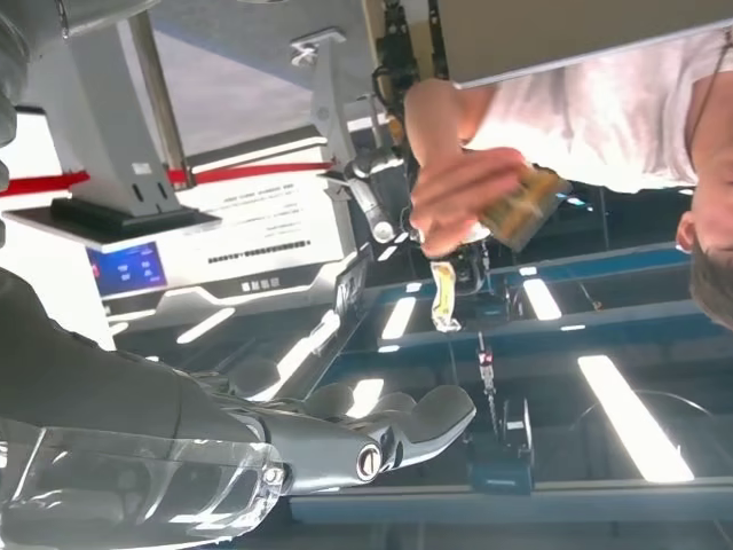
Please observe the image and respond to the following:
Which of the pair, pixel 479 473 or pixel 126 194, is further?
pixel 479 473

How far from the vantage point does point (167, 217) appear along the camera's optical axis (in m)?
1.257

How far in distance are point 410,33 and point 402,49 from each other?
89 mm

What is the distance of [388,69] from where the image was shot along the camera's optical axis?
76.01 inches

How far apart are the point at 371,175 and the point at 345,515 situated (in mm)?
1630

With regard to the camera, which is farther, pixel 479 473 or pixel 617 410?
pixel 617 410

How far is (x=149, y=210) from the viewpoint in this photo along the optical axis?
4.053ft

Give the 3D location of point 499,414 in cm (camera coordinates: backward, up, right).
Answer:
(-206.8, -57.8, 54.9)

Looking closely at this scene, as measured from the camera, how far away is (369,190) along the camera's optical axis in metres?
2.055

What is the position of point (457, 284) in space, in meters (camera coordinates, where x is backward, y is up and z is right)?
(-2.077, -0.041, 0.374)

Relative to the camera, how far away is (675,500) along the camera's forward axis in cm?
206.4

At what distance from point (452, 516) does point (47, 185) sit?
2077 mm

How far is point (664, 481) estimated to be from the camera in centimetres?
213.1

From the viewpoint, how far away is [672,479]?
7.019 ft

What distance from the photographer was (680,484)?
2.099 metres

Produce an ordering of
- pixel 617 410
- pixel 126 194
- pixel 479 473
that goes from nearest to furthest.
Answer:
pixel 126 194
pixel 479 473
pixel 617 410

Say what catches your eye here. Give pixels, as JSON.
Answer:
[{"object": "card", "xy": [529, 201]}]

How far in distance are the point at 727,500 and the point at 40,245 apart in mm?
3647
